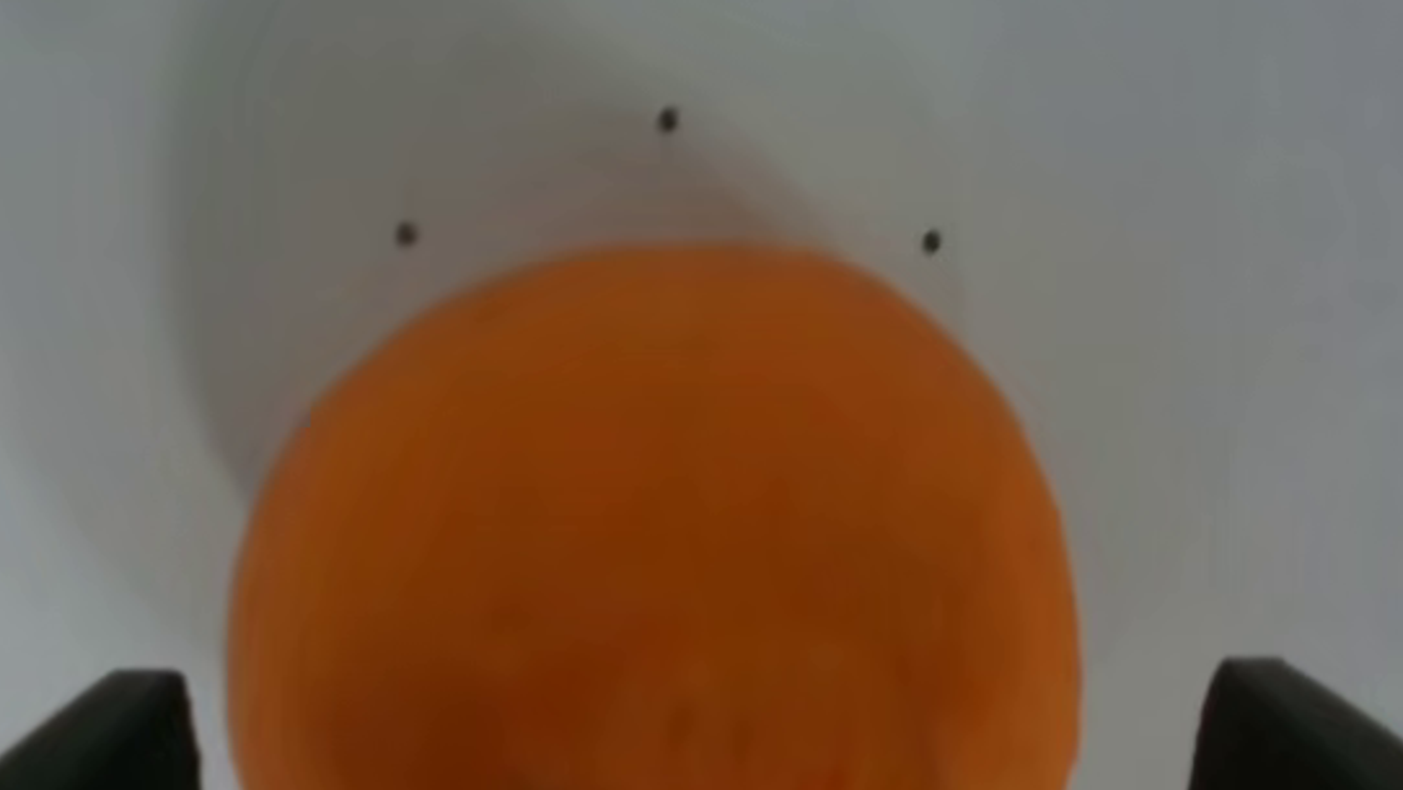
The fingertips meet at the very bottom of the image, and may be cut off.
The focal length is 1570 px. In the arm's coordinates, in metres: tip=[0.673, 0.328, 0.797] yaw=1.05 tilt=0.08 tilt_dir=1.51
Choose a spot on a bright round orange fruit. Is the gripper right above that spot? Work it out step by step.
Bright round orange fruit: pixel (656, 646)
Where the gripper would land: (699, 776)
Error right in the picture: about -0.003 m
Error up in the picture: about 0.005 m
Picture right, in the arm's axes = (cos(yaw), sin(yaw)) = (cos(1.05), sin(1.05)) = (0.498, 0.867)
Picture up, in the arm's axes = (-sin(yaw), cos(yaw)) = (-0.867, 0.498)
Move = error right * picture right + error up * picture up = -0.003 * (0.498, 0.867) + 0.005 * (-0.867, 0.498) = (-0.006, 0.000) m
Goal = tip + move = (0.673, 0.328) + (-0.006, 0.000) = (0.667, 0.328) m
Length of the move = sqrt((-0.006)^2 + 0.000^2) = 0.006 m
Lined up (within 0.02 m)? 0.006 < 0.02, so yes
